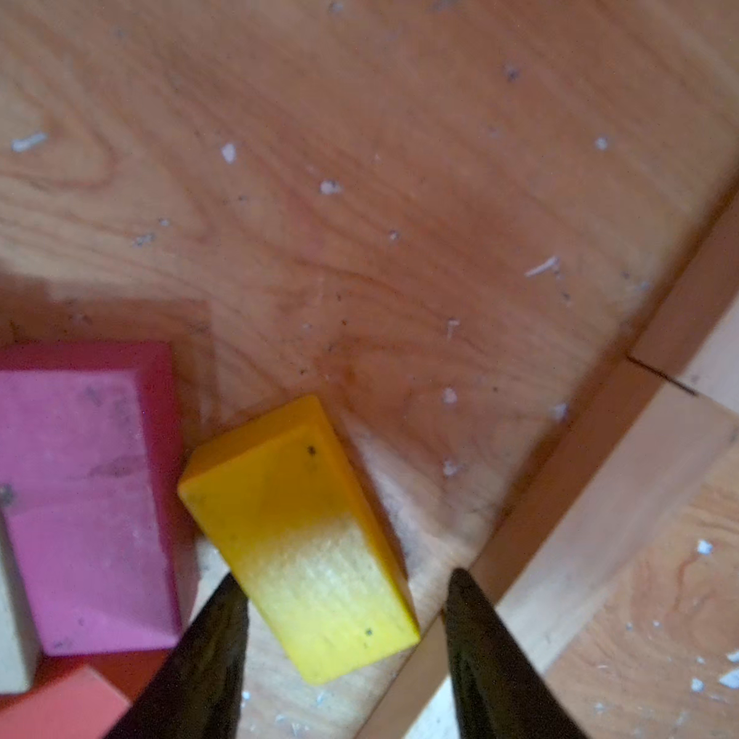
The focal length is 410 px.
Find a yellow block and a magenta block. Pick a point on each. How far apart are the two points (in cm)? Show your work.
Yellow block: pixel (271, 494), depth: about 8.0 cm
Magenta block: pixel (74, 406), depth: about 7.1 cm
Difference in the image plane: about 3.6 cm
Depth difference = 8.0 - 7.1 = 0.9 cm
Straight-line distance = sqrt(difference in the image plane^2 + depth difference^2) = sqrt(3.6^2 + 0.9^2) = 3.7 cm
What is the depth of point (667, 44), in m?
0.074
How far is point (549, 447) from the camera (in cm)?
9.9
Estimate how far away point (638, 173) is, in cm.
8.1
